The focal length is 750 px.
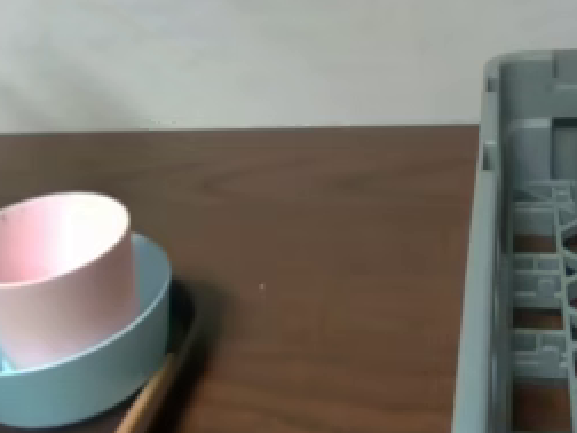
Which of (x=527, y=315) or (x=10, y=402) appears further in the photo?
(x=527, y=315)

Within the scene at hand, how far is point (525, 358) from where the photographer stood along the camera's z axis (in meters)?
0.325

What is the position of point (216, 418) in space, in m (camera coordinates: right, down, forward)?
(-0.033, 0.094, 0.348)

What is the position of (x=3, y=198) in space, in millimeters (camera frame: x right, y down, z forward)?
(-222, -14, 599)

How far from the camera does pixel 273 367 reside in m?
0.374

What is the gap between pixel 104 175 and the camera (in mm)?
610

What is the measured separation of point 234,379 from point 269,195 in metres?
0.196

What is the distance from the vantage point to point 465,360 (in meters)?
0.205

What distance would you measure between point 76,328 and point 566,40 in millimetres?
421

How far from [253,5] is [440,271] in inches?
11.61

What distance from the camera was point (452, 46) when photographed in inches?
22.76

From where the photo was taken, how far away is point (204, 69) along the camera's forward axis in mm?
646

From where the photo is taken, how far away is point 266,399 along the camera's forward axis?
0.354 m

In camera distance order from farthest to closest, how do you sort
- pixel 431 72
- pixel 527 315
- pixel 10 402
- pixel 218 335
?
pixel 431 72 > pixel 218 335 > pixel 527 315 > pixel 10 402

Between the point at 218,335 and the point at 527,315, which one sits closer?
the point at 527,315

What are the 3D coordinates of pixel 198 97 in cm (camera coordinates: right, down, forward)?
(-7.7, -10.4, 66.0)

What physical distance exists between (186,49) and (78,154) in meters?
0.130

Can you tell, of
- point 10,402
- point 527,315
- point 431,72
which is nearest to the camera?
point 10,402

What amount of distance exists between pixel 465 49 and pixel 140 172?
0.275 meters

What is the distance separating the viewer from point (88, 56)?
26.41 inches

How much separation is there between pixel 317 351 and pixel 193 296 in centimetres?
8.8

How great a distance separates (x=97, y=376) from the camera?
13.12 inches
